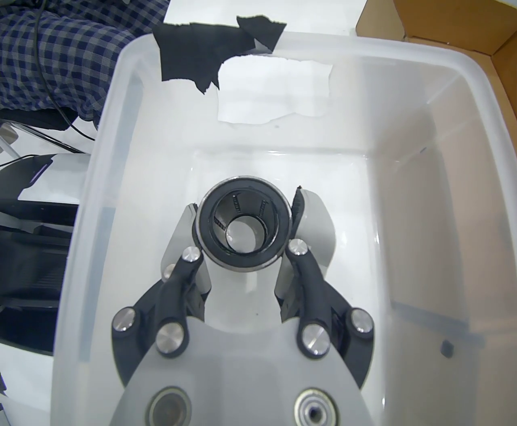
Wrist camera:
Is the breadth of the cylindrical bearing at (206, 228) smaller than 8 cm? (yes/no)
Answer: Yes.
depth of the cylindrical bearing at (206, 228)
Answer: The cylindrical bearing at (206, 228) sits about 0.103 m away.
